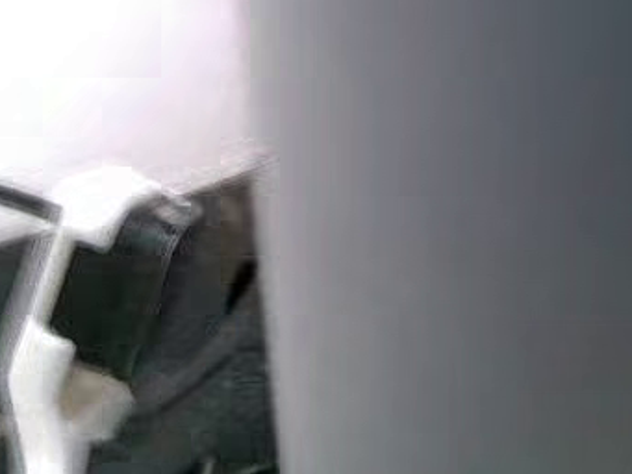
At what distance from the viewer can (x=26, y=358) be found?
0.177 m

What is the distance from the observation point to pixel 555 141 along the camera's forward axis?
0.130 ft

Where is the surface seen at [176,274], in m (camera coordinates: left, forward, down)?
(0.033, 0.192, 0.009)

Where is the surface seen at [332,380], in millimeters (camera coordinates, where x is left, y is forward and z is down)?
(-1, 54, 10)

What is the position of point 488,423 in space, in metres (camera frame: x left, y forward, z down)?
(-0.011, 0.050, 0.012)

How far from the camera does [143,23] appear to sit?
848 millimetres

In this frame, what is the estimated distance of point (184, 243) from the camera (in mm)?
193

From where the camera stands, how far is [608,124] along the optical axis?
0.127 feet

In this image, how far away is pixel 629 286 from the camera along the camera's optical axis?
0.043 meters

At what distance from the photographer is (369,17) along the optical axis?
0.041 meters

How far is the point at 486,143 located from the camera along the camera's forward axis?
0.134 ft

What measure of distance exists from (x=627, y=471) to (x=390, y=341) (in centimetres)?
1.8

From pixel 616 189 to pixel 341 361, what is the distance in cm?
2.2

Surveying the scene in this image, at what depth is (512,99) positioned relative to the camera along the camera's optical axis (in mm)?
39

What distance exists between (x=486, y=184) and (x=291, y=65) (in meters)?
0.014

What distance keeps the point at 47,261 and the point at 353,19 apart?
5.61 inches

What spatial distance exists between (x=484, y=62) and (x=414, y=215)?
1.0 centimetres
